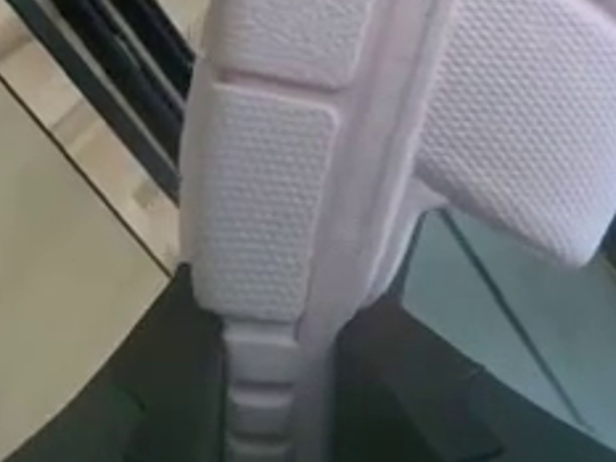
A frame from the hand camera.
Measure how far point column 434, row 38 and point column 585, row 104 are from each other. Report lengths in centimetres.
1.8 cm
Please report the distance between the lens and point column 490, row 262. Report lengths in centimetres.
341.1 cm
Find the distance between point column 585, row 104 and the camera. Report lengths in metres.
0.089 m
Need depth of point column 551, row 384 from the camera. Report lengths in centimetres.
346.1 cm
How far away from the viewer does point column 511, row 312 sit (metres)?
3.393 m
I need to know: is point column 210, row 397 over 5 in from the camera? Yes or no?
no
